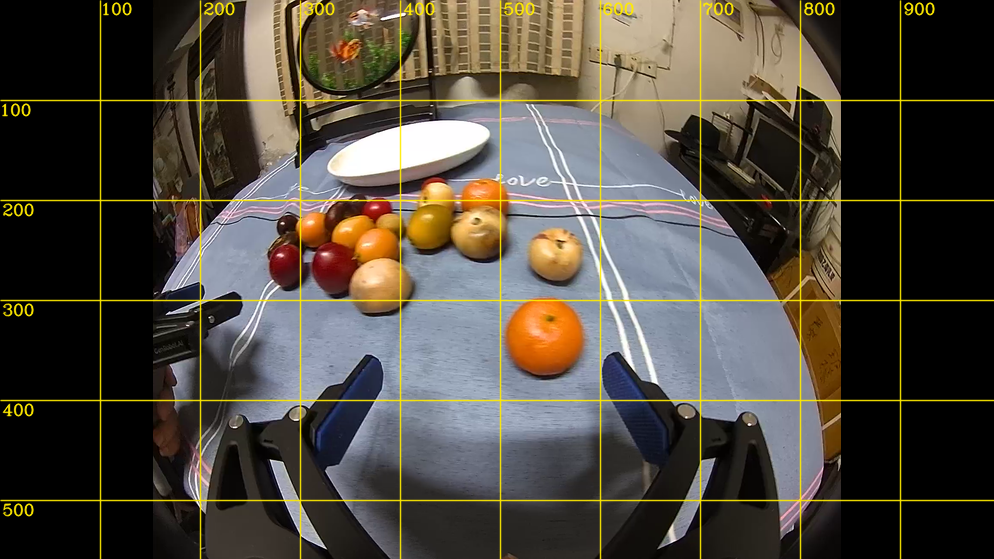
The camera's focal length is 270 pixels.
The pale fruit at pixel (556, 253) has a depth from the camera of 179 millimetres.
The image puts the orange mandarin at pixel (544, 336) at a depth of 127 millimetres.
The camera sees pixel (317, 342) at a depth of 154 millimetres.
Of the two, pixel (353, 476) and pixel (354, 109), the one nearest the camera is pixel (353, 476).
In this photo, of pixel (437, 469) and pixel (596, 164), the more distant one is pixel (596, 164).
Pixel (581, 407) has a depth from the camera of 127 millimetres.
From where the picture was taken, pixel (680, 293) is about 173 millimetres away.
